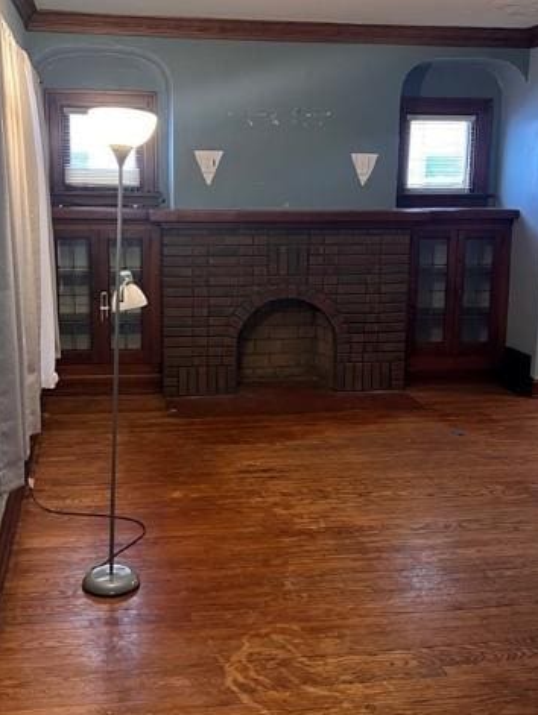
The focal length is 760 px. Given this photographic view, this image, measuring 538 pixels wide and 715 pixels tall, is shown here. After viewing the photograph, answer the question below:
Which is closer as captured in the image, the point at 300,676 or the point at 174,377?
the point at 300,676

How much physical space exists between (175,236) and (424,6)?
203 cm

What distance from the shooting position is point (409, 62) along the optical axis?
5.07 m

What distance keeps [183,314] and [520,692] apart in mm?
3244

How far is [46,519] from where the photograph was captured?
3.39 meters

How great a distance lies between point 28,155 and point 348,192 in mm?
2676

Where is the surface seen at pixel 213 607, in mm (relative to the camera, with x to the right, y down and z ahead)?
(-200, 894, 2767)

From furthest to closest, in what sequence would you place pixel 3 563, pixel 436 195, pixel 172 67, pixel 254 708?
1. pixel 436 195
2. pixel 172 67
3. pixel 3 563
4. pixel 254 708

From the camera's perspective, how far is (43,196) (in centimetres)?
360

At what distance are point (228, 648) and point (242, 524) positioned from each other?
0.88m

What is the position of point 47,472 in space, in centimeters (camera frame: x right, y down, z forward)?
(-114, 59, 390)

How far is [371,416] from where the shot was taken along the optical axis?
4926 mm

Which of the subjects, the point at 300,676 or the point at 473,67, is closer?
the point at 300,676

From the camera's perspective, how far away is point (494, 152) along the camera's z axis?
5673mm

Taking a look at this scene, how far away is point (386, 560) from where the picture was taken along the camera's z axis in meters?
3.13

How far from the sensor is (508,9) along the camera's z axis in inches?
169

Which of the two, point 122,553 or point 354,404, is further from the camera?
point 354,404

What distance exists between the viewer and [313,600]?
2836mm

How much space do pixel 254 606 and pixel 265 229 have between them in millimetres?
2854

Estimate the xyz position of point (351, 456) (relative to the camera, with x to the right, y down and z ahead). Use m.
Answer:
(0.46, 0.54, 4.25)

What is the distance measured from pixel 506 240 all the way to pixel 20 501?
3852 mm

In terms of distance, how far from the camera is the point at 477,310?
5744 mm

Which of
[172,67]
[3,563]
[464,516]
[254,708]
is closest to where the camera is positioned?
[254,708]
